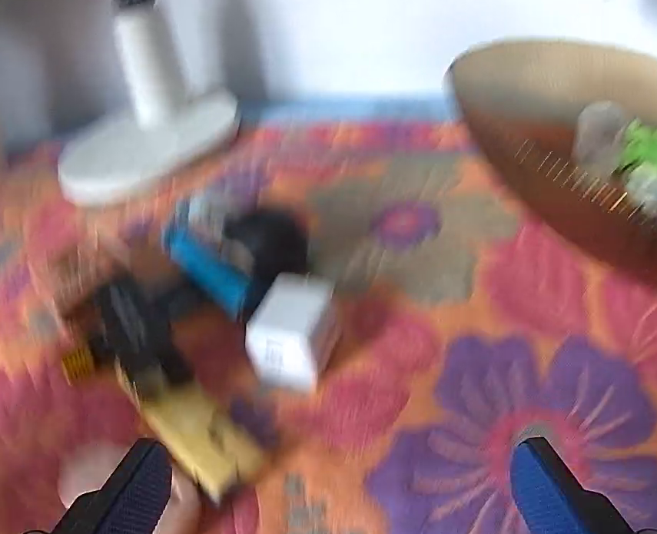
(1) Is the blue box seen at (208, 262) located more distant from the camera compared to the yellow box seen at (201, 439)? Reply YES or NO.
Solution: YES
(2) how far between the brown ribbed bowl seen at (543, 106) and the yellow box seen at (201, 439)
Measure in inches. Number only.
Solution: 12.1
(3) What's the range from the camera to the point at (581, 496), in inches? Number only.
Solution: 3.0
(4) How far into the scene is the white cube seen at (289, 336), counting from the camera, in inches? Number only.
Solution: 6.4
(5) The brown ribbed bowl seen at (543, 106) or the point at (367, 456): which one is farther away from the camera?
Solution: brown ribbed bowl seen at (543, 106)
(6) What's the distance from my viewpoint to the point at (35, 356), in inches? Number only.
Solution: 7.9
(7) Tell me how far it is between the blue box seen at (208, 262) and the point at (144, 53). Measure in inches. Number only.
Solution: 9.0
